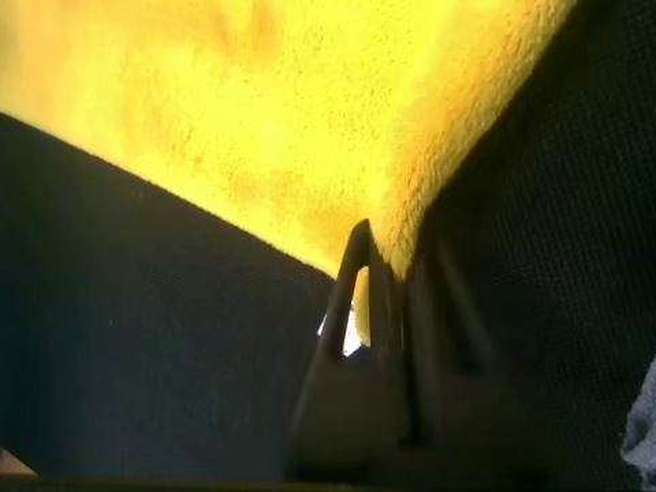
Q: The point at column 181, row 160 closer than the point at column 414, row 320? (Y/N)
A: N
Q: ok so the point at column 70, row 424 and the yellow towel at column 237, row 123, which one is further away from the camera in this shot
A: The point at column 70, row 424
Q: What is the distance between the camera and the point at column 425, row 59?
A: Approx. 11.3 centimetres
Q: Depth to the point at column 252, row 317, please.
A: Approx. 17.1 centimetres
